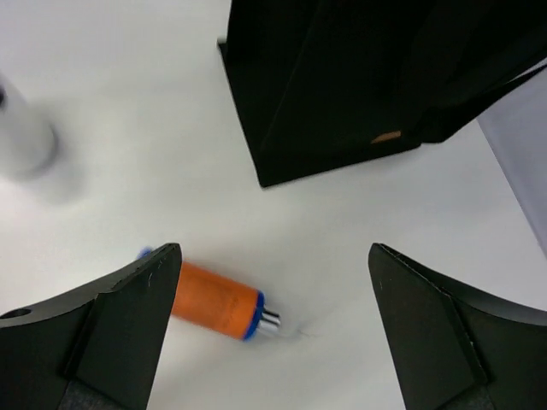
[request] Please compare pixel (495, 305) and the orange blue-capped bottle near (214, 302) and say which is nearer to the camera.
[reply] It looks like pixel (495, 305) is nearer.
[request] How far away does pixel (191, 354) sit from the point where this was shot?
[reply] Somewhere near 14.3 inches.
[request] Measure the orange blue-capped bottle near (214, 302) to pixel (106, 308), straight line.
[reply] roughly 9.9 inches
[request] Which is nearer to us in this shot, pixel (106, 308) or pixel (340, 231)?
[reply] Pixel (106, 308).
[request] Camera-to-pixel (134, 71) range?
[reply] Close to 15.9 inches.
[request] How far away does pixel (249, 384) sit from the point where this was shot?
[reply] Looks like 14.7 inches.
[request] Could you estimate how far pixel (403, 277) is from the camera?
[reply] Estimated at 4.3 inches.
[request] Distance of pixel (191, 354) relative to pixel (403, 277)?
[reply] Straight line: 12.5 inches.
